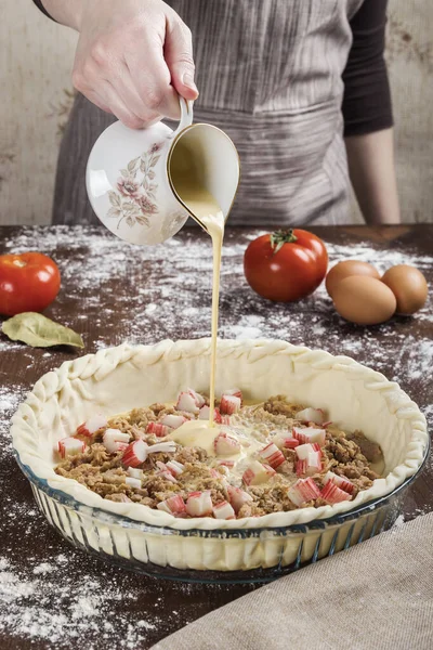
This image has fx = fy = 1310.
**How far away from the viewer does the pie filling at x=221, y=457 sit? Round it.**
89 centimeters

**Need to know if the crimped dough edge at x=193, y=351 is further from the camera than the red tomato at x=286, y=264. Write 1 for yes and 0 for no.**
0

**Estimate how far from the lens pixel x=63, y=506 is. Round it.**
79 centimeters

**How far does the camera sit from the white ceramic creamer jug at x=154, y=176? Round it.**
93 centimeters

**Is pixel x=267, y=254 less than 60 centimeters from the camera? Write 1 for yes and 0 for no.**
0

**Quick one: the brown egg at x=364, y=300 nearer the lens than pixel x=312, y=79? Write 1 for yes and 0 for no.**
1

